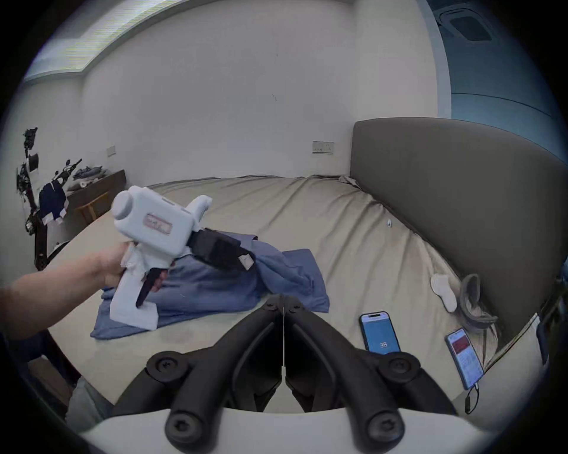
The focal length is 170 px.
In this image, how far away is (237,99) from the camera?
102.6 centimetres

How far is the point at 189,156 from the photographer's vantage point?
1.232 m

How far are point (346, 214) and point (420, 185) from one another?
0.365 m

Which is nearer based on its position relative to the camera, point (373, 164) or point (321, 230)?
point (321, 230)

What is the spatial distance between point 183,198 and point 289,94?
107.9 cm

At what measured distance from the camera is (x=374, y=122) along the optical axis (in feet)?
2.681

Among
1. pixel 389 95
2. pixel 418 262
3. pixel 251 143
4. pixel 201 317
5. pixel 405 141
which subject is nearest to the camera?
pixel 201 317

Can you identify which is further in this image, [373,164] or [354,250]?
[373,164]

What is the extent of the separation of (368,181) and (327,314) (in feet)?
3.191

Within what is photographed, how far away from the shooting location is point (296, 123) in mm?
1153

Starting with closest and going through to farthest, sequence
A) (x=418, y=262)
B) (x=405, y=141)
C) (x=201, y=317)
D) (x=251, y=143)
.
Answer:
(x=201, y=317)
(x=418, y=262)
(x=405, y=141)
(x=251, y=143)

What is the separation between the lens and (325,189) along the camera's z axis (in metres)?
1.053

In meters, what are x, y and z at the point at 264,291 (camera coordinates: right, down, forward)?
(-0.045, 0.152, 0.380)

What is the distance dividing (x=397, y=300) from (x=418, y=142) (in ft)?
2.104

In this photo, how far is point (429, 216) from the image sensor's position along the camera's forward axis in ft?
1.667

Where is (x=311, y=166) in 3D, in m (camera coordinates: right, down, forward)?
(0.227, -0.508, 1.342)

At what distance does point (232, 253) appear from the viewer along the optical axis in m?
0.276

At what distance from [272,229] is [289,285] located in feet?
0.911

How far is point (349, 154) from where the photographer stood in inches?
50.45

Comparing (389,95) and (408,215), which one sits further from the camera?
(389,95)

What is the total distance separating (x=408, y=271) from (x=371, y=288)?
158 mm

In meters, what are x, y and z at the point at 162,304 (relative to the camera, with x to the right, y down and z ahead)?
(-0.264, 0.168, 0.278)

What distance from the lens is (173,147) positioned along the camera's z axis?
1.171 m
